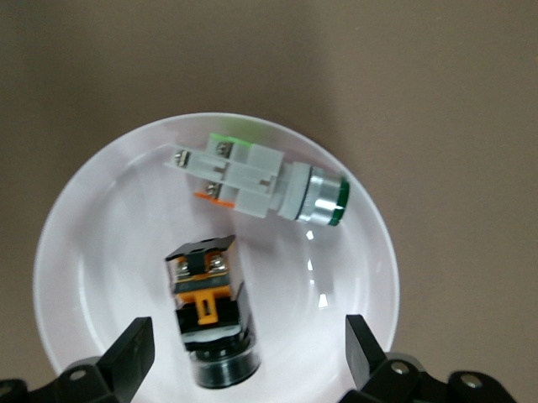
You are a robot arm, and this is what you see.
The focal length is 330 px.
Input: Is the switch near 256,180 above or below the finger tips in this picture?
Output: In the picture, the switch near 256,180 is above the finger tips.
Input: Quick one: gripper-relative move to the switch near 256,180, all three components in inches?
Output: The arm brings its fingertips to the switch near 256,180 by translating the gripper 0.2 inches right, 2.8 inches up and 0.6 inches back.
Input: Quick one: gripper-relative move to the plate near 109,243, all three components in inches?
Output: The arm brings its fingertips to the plate near 109,243 by translating the gripper 3.1 inches left, 1.4 inches up and 0.8 inches forward.
